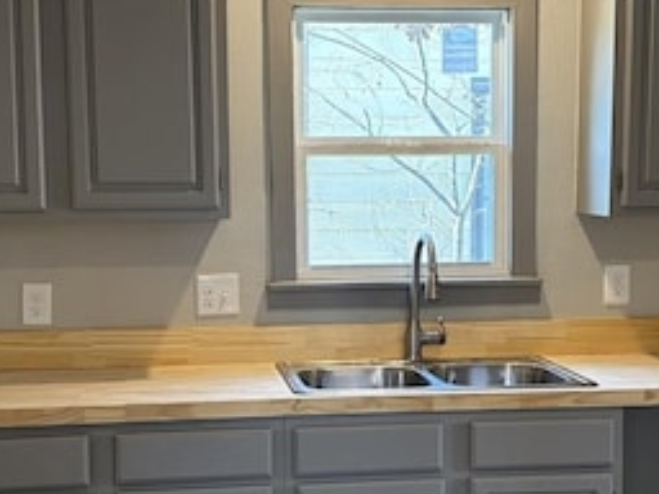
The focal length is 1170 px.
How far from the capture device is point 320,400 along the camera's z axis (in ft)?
9.34

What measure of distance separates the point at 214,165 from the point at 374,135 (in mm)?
584

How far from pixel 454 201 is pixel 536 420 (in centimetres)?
83

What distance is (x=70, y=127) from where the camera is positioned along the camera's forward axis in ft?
10.0

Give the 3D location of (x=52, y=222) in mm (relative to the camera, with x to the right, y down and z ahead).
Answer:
(-759, -66, 3239)

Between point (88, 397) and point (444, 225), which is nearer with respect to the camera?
point (88, 397)

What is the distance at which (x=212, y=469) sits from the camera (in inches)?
112

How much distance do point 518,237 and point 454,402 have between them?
78cm

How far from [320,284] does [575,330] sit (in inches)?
31.3

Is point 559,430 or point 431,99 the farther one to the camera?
point 431,99

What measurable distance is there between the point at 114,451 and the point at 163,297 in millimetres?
663

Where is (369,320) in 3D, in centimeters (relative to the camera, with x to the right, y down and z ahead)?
(12, 22, 345)

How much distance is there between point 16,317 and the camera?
10.9ft

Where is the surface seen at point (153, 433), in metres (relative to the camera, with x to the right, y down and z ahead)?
(-0.42, 0.45, 2.81)

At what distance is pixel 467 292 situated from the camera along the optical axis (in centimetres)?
348

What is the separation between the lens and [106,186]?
10.1 feet

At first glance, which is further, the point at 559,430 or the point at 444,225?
the point at 444,225

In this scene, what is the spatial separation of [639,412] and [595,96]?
1.00 meters

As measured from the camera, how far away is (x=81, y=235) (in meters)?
3.33

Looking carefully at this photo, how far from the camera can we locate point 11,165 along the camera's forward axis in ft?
9.91

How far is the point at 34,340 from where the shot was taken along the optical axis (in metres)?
3.32
